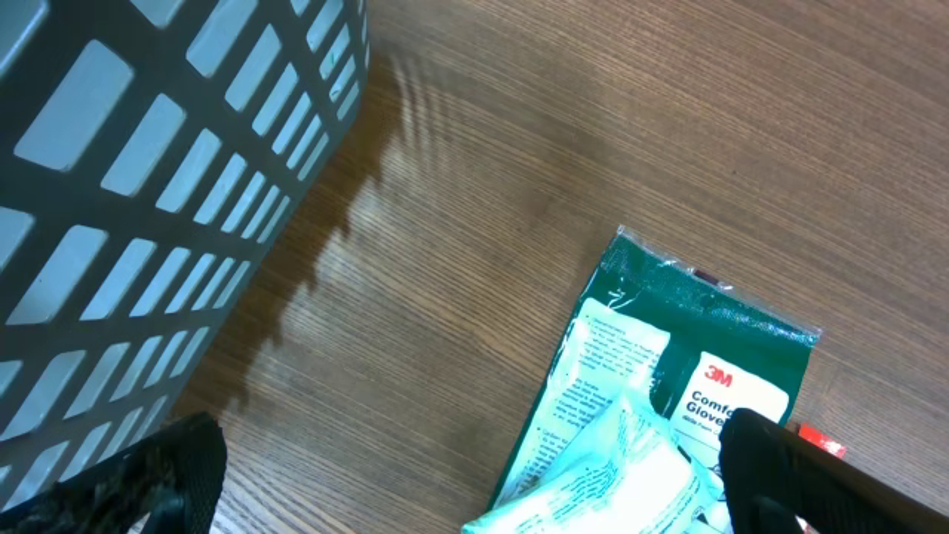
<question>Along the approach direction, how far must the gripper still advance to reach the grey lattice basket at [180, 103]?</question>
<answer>approximately 5.5 centimetres</answer>
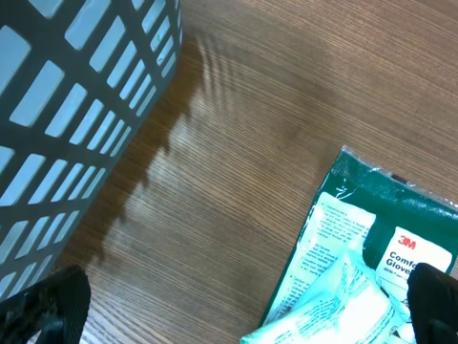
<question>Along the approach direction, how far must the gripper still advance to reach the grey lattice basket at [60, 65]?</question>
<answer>approximately 5.5 centimetres</answer>
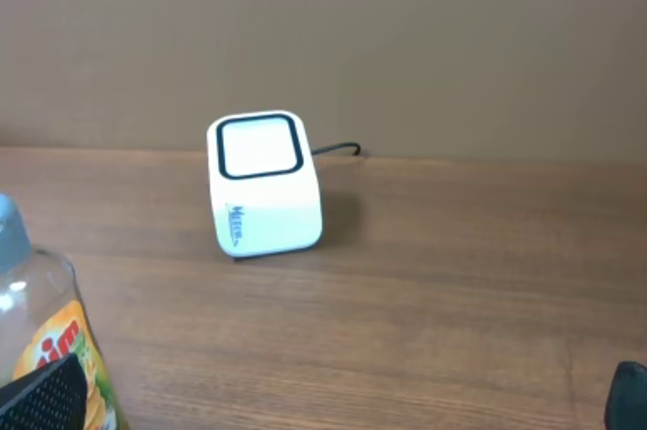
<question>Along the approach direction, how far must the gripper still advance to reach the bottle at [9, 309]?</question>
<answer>approximately 10.2 centimetres</answer>
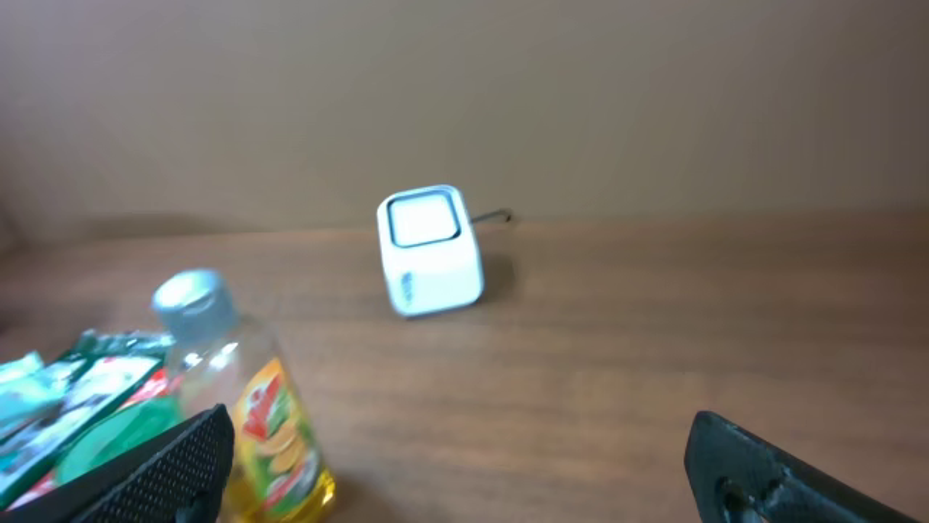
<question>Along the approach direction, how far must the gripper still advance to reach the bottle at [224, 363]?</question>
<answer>approximately 11.0 centimetres</answer>
